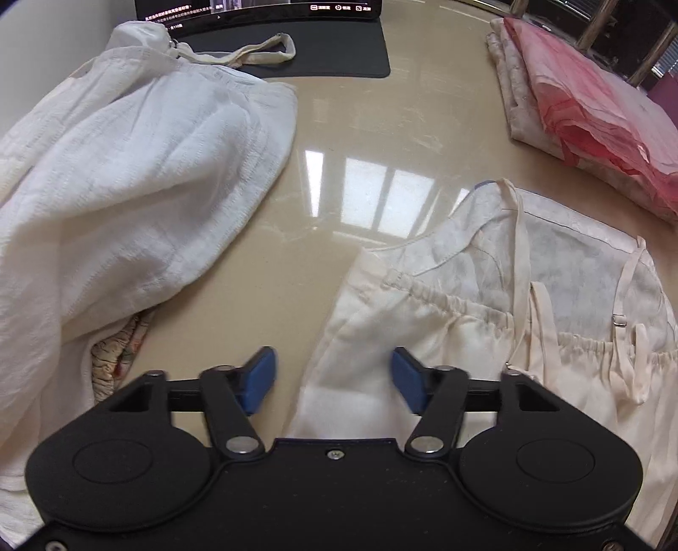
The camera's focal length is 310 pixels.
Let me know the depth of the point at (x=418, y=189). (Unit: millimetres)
196

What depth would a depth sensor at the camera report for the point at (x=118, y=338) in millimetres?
156

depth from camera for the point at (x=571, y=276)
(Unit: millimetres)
176

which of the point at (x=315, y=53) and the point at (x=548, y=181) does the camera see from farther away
point at (x=315, y=53)

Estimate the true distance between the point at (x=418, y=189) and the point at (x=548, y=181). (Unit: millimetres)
122

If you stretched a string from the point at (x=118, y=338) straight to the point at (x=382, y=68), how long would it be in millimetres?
293

